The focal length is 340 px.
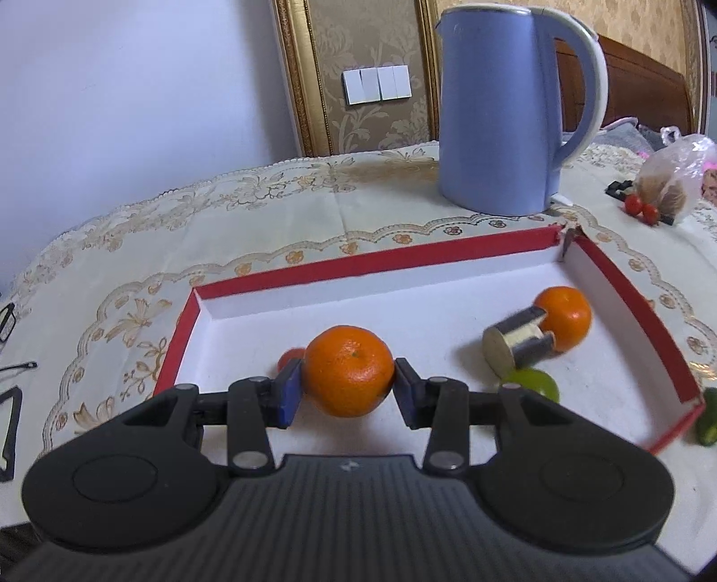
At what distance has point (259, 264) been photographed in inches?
12.41

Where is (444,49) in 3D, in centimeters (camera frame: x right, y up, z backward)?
(10.3, 25.0, -28.4)

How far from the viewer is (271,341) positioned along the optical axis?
23.1cm

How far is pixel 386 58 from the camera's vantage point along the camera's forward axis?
69.0 centimetres

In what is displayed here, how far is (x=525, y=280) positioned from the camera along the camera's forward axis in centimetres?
23.9

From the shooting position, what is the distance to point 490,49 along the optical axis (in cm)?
23.8

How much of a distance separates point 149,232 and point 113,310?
0.175 metres

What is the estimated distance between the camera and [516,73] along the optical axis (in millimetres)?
243

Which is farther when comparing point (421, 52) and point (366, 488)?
point (421, 52)

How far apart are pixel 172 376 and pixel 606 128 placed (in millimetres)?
1380

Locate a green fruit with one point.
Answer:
(538, 383)

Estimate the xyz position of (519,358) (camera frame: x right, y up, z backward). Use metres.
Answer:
(0.092, -0.041, -0.161)

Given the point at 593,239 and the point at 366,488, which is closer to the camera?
the point at 366,488

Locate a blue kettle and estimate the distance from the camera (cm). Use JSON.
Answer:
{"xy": [507, 108], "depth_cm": 26.5}

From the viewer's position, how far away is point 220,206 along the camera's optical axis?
44.5cm

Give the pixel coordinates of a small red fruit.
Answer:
(287, 357)

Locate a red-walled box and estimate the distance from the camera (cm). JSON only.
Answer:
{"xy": [359, 264], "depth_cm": 24.4}

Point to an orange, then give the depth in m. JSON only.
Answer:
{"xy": [349, 377], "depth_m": 0.131}

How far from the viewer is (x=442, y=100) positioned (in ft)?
1.058

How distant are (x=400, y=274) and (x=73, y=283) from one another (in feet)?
1.456

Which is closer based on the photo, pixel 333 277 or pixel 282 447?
pixel 282 447

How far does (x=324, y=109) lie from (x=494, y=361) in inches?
28.77
